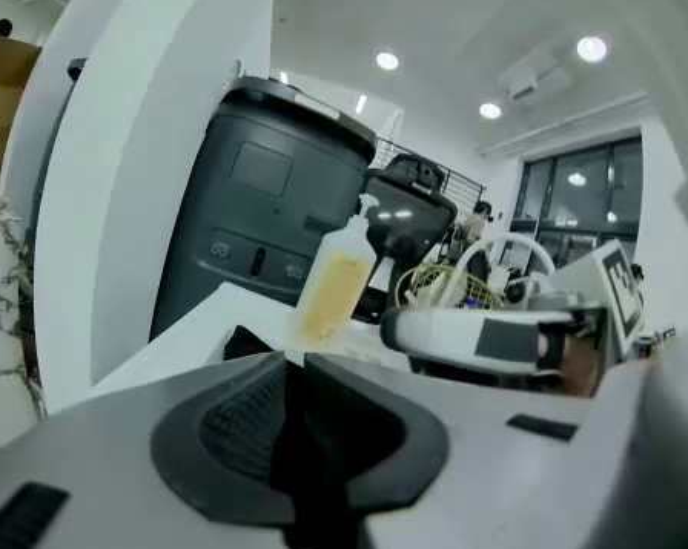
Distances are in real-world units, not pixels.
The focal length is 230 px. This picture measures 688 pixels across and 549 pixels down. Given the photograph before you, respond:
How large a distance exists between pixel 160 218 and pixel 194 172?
0.196 metres

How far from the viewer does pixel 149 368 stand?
20.1 cm

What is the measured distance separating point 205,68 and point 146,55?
147mm

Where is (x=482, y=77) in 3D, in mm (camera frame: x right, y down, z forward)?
(3437, -4254, 3935)

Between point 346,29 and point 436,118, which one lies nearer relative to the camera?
point 346,29

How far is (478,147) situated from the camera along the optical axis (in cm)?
583.8

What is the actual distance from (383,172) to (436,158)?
596.3 cm

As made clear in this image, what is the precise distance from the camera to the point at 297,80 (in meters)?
4.508

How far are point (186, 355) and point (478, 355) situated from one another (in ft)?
1.045

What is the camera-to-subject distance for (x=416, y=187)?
3.345ft

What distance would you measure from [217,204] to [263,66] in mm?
3284

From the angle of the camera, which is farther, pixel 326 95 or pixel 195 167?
pixel 326 95

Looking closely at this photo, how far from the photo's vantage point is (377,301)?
3.812 ft

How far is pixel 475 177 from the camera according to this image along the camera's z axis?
6169 mm

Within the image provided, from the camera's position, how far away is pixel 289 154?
580 millimetres

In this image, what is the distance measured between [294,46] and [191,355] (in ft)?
21.605

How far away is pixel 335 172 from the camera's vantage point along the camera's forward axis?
25.72 inches

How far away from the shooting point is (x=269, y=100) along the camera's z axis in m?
0.489

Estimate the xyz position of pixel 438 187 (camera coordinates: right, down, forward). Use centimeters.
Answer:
(47.3, -40.8, 107.6)

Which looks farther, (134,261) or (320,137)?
(320,137)

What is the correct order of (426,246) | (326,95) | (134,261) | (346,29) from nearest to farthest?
(134,261) < (426,246) < (346,29) < (326,95)

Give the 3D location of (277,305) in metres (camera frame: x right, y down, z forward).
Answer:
(-0.150, 0.075, 0.518)

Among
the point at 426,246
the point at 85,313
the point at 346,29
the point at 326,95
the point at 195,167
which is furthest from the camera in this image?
the point at 326,95
